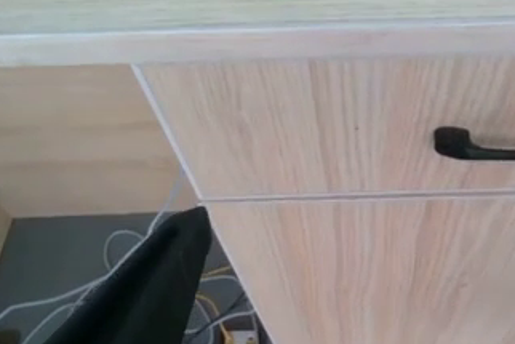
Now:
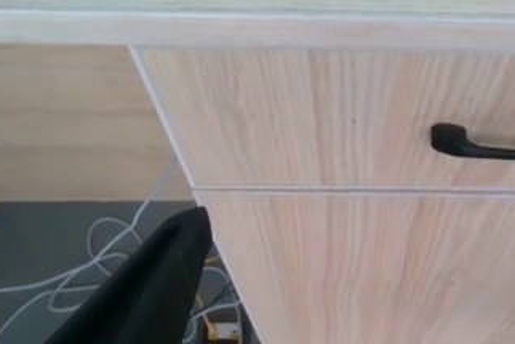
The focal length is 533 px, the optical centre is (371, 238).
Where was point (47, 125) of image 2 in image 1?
[61, 142]
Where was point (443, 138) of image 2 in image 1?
[447, 141]
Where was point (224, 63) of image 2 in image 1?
[225, 76]
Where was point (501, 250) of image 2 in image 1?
[511, 250]
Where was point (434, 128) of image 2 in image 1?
[437, 132]
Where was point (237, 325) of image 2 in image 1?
[253, 333]
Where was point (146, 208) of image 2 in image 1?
[159, 220]
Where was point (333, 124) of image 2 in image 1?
[336, 131]
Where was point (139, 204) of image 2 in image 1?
[153, 215]
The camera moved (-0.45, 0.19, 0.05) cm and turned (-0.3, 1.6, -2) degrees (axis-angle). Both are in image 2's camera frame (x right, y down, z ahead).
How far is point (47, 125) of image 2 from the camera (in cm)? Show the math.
Match in image 1: (61, 142)
Lens distortion: small
With the camera's turn undone = (61, 142) rotated by (0.3, -1.6, 2) degrees = (44, 126)
Disparity in x = 44 - 47 = -3 px, too small to triangulate
Depth: about 87.3 cm
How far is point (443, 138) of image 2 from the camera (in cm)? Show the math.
Match in image 1: (447, 141)
Lens distortion: small
With the camera's turn undone = (447, 141) rotated by (0.3, -1.6, 2) degrees = (435, 141)
Disparity in x = 435 - 443 = -8 px, too small to triangulate
Depth: about 29.7 cm
